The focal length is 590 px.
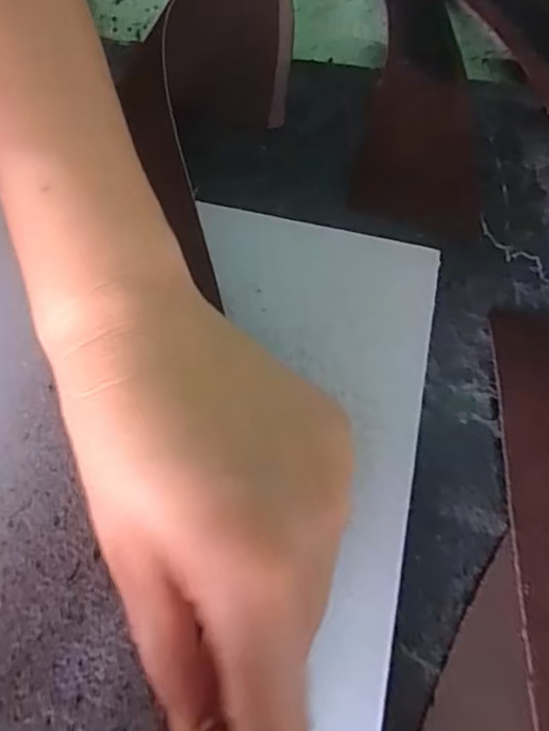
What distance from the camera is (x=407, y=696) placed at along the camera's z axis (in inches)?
10.47

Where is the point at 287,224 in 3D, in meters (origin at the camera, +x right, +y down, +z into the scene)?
(0.003, -0.062, 0.237)

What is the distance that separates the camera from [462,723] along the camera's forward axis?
26.2 centimetres

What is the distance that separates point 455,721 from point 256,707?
0.429ft

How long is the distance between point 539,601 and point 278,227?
0.169 meters

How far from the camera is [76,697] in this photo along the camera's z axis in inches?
8.96

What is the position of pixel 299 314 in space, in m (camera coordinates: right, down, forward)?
(0.007, -0.025, 0.238)

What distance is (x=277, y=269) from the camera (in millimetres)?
237

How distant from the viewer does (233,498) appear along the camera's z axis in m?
0.149

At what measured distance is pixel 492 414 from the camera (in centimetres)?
27.3

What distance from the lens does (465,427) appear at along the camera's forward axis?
0.272 meters

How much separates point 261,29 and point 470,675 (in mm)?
271

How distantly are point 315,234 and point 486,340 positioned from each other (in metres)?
0.089

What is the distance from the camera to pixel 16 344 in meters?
0.227

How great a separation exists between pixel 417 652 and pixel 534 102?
24.0 cm

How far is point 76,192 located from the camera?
0.158 meters

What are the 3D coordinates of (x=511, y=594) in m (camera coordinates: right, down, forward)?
(0.084, 0.077, 0.267)
